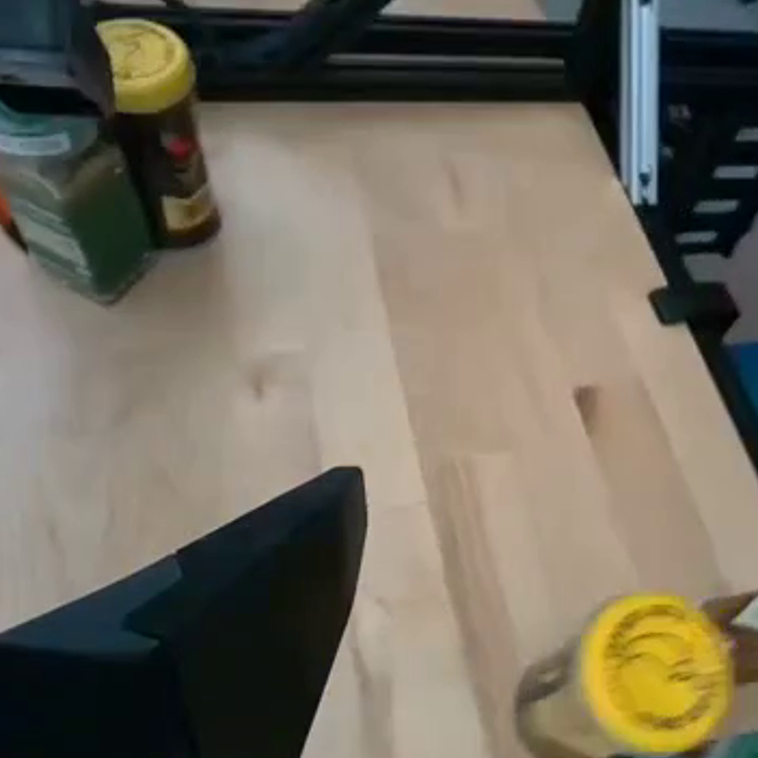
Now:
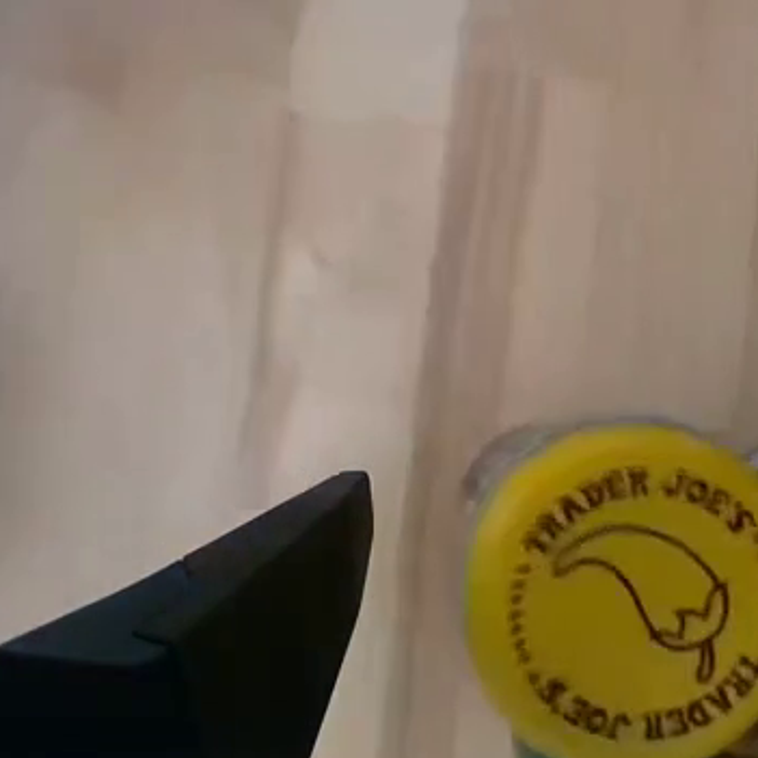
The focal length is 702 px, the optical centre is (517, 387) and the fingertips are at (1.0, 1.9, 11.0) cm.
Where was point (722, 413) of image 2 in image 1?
[636, 587]
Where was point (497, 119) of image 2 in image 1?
[454, 488]
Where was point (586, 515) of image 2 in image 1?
[624, 636]
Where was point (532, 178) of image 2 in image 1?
[484, 512]
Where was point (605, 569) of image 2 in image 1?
[643, 656]
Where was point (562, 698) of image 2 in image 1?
[655, 718]
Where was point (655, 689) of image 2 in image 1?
[682, 701]
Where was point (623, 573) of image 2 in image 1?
[650, 655]
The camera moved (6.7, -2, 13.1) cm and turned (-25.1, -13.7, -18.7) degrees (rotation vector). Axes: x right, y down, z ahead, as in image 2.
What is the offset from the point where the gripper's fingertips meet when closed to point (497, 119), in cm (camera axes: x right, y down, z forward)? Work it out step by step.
Same point in image 1: (454, 488)
Lens distortion: small
Without the rotation = (454, 488) rotated by (25.1, 13.7, 18.7) degrees = (645, 179)
Parallax in x = 645 - 497 = 148 px
Pixels from centre = 645 - 517 = 128 px
Depth = (focal length * move right - pixels from centre * move ahead) / parallax = (702 * 6.7 - 128 * 13.1) / 148 = (4703.4 - 1676.8) / 148 = 3026.6 / 148 = 20.4 cm
Right of the camera = (x - centre x) * depth / focal length = (497 - 517) * 20.4 / 702 = -0.6 cm
Down from the camera = (y - centre y) * depth / focal length = (119 - 387) * 20.4 / 702 = -7.8 cm
From the fingertips = (right, down, depth) - fingertips = (-0.6, -7.8, 20.4) - (1.0, 1.9, 11.0) = (-1.6, -9.7, 9.4) cm
Between the fingers? no
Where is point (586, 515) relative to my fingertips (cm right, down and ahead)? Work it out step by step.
Same point in image 1: (624, 636)
Lens distortion: small
Without the rotation = (624, 636) rotated by (25.1, 13.7, 18.7) degrees = (755, 375)
Parallax in x = 755 - 586 = 169 px
Pixels from centre = 755 - 517 = 238 px
Depth = (focal length * move right - pixels from centre * move ahead) / parallax = (702 * 6.7 - 238 * 13.1) / 169 = (4703.4 - 3117.8) / 169 = 1585.6 / 169 = 9.4 cm
Right of the camera = (x - centre x) * depth / focal length = (586 - 517) * 9.4 / 702 = 0.9 cm
Down from the camera = (y - centre y) * depth / focal length = (515 - 387) * 9.4 / 702 = 1.7 cm
From the fingertips = (right, down, depth) - fingertips = (0.9, 1.7, 9.4) - (1.0, 1.9, 11.0) = (-0.1, -0.2, -1.6) cm
Between the fingers? yes
